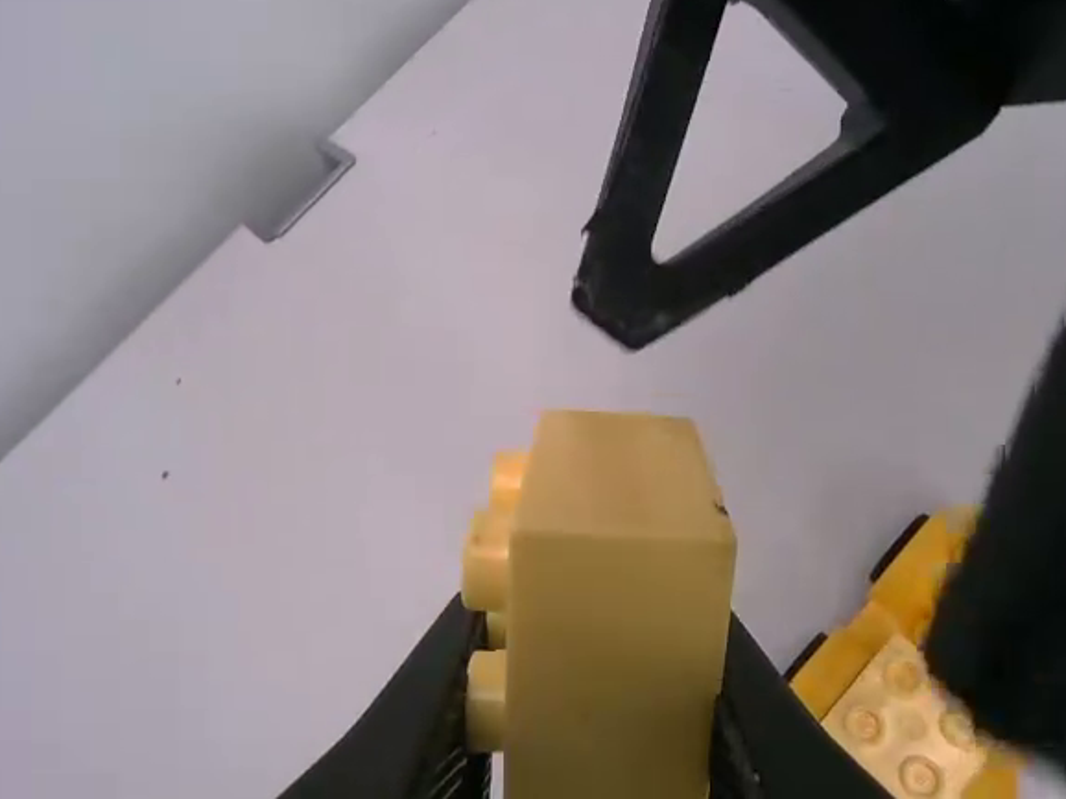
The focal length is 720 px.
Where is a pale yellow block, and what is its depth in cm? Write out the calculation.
Pixel: (622, 539)
Edges: (508, 603), (729, 614)
Span in the image = sqrt((729 - 508)^2 + (614 - 603)^2) = 221 px
Actual span ≈ 1.9 cm
Depth = focal length * actual span / span in the image = 720 * 1.9 / 221 = 6.2 cm
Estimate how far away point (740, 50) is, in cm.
34.7
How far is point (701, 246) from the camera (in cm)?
12.0
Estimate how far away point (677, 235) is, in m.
0.309
